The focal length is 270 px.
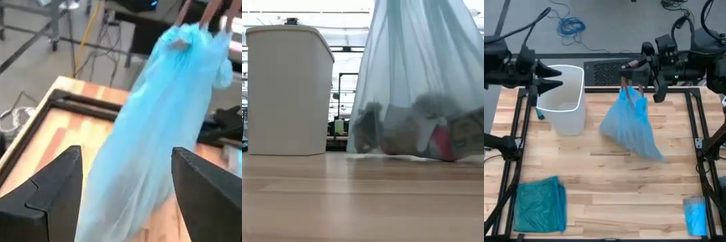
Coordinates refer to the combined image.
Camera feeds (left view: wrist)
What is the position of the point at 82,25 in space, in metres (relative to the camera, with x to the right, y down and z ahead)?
(-0.465, -1.149, 3.175)

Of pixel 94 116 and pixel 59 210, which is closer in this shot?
pixel 59 210

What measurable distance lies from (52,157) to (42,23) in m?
2.798

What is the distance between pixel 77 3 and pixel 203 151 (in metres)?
3.095

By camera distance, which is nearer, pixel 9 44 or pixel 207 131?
pixel 207 131

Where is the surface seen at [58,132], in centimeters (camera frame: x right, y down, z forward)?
(-18.9, 3.5, 79.0)

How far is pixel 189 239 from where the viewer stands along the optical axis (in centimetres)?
61.2

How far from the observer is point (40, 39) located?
2.800 m

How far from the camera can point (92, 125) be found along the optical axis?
0.838 meters

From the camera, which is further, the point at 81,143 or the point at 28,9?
the point at 28,9

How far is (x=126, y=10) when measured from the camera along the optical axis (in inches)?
40.19

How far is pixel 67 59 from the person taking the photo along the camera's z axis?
2.581 meters

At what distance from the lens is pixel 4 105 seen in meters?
1.965

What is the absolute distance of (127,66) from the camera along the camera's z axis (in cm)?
263.1

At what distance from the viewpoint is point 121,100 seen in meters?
0.948

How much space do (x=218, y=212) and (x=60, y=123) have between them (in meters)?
0.778

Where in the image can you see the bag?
(155, 119)

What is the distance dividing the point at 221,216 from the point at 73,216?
0.044 meters
